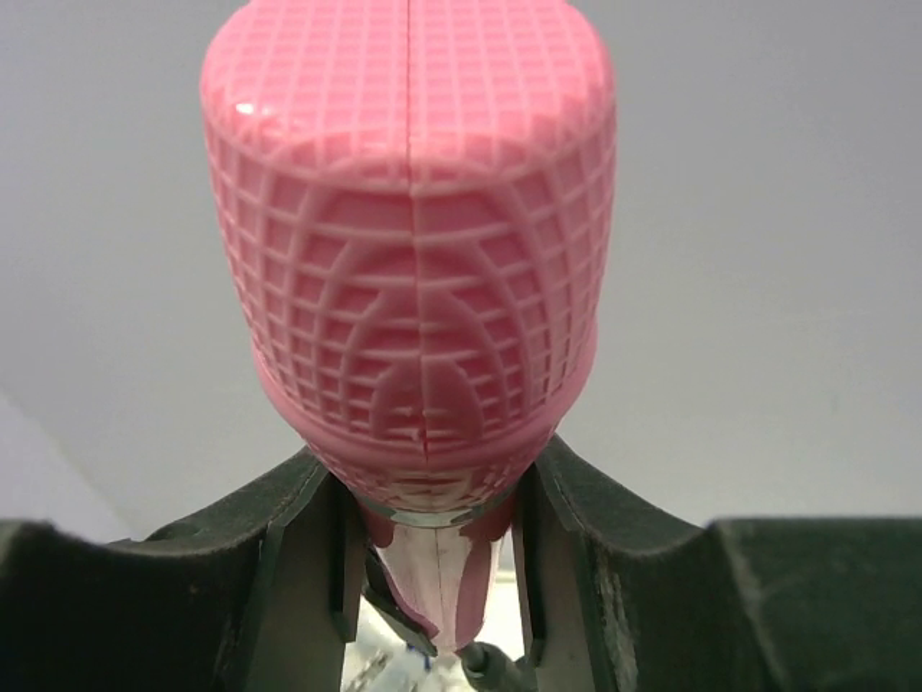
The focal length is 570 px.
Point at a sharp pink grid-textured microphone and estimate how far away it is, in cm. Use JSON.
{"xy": [411, 152], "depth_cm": 5.4}
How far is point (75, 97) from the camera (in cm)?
37.6
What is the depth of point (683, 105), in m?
0.276
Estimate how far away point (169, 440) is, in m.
0.591
